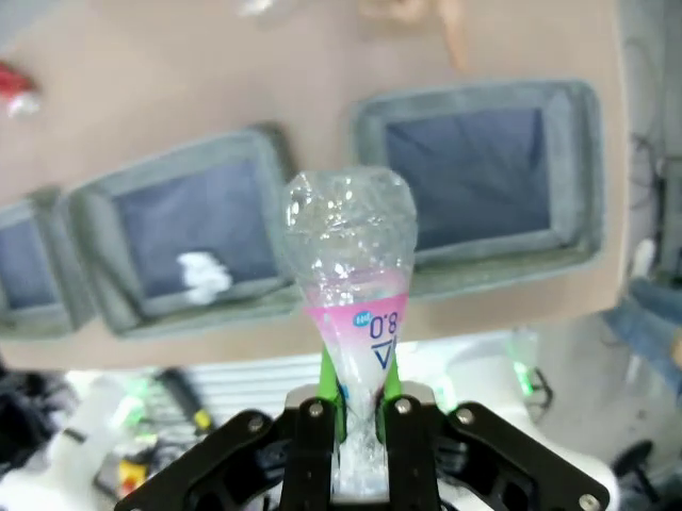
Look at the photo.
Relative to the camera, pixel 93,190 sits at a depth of 45.0 centimetres.
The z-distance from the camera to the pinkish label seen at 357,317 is 10.9 centimetres.
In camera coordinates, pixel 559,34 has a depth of 37.5 centimetres.
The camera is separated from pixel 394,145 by 43.6 centimetres.
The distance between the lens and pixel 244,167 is 45.5 centimetres.
